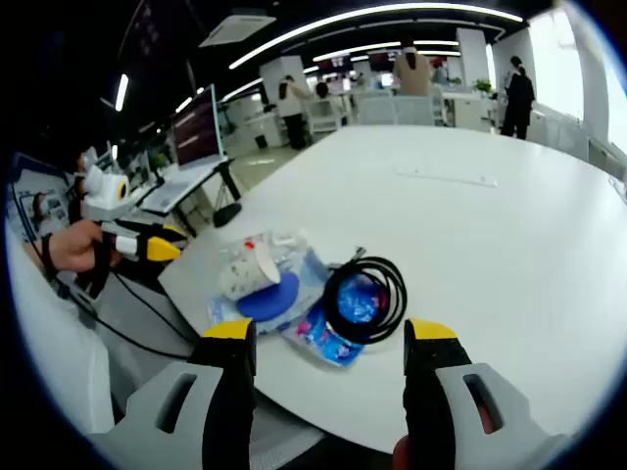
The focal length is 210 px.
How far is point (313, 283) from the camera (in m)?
0.298
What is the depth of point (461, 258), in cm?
27.3
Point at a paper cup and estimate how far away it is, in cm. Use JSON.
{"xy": [253, 271], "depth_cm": 27.2}
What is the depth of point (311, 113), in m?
2.720
